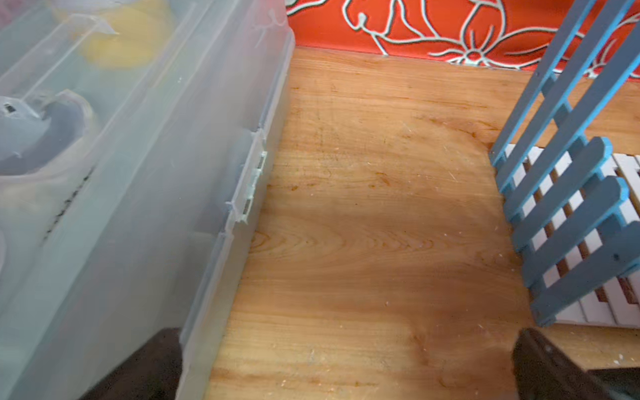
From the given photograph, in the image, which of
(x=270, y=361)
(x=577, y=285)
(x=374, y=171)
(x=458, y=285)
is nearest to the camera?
(x=577, y=285)

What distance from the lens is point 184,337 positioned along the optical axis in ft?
0.73

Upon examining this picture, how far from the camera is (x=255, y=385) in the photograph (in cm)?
31.8

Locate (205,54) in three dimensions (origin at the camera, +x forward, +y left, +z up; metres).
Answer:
(0.227, 0.079, 0.095)

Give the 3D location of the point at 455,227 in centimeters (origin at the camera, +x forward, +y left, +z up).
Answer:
(39.1, -16.0, -2.9)

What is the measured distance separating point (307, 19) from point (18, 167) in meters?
0.47

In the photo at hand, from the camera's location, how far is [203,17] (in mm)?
231

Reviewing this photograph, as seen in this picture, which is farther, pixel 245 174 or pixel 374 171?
pixel 374 171

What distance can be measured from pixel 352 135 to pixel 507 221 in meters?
0.22

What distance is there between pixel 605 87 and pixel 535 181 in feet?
0.38

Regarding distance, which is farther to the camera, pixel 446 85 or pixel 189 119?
pixel 446 85

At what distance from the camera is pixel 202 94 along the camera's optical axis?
0.753ft

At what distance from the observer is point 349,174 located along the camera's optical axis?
0.43 meters

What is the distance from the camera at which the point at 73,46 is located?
216 millimetres

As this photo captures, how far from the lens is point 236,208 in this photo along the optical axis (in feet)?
0.86

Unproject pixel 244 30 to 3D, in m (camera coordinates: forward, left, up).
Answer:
(0.272, 0.063, 0.134)

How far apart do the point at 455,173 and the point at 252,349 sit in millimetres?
304

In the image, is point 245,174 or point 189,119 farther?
point 245,174

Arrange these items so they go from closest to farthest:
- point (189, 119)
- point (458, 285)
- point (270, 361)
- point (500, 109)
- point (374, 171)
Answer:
point (189, 119) < point (270, 361) < point (458, 285) < point (374, 171) < point (500, 109)

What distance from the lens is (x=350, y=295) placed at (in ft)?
1.17

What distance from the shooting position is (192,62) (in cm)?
21.8

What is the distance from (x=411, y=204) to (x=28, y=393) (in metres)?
0.35

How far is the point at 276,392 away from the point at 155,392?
247mm
